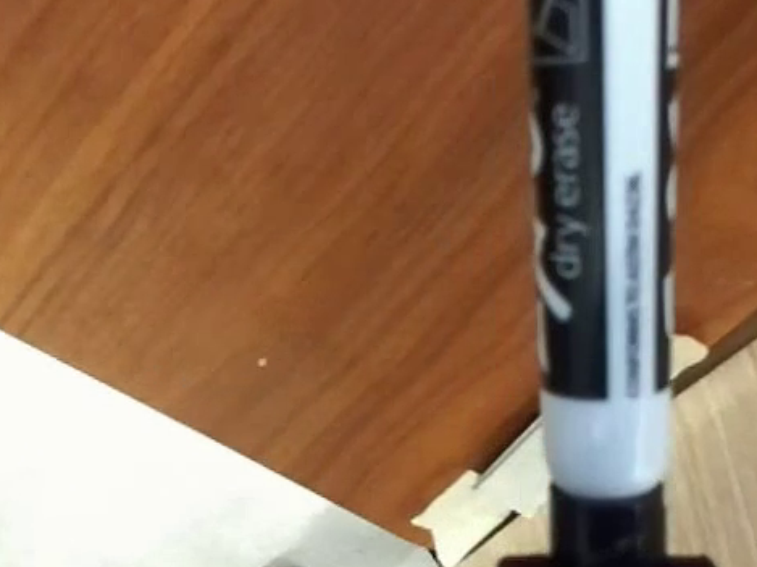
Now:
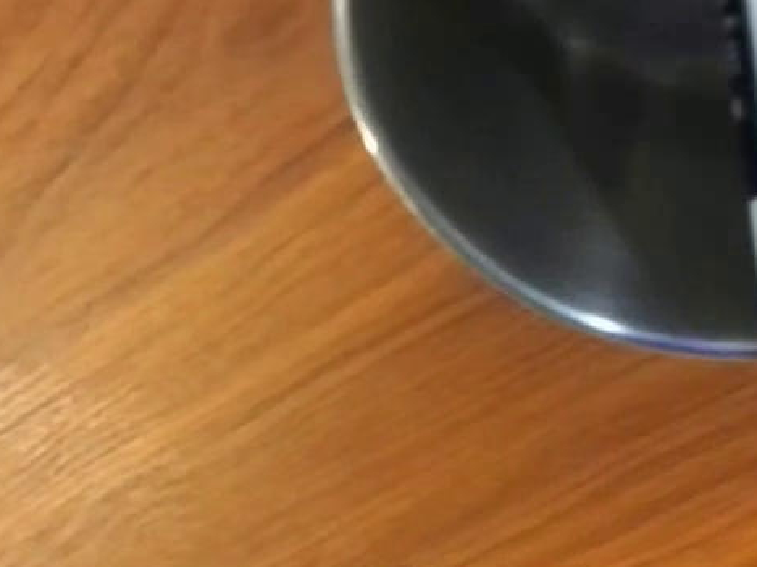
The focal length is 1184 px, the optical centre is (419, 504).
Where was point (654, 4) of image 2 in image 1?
out of view
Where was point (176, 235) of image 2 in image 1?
out of view
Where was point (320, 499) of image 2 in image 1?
[399, 67]
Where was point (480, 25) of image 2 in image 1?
out of view
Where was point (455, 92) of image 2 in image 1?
out of view
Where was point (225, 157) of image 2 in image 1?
out of view
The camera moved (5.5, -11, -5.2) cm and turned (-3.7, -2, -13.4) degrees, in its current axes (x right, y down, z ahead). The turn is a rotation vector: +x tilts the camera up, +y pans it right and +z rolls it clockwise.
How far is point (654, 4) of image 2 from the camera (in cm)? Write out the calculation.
Match in image 1: out of view, so can't triangulate
Depth: about 18.7 cm
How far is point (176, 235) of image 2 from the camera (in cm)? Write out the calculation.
Match in image 1: out of view, so can't triangulate
Depth: about 24.9 cm
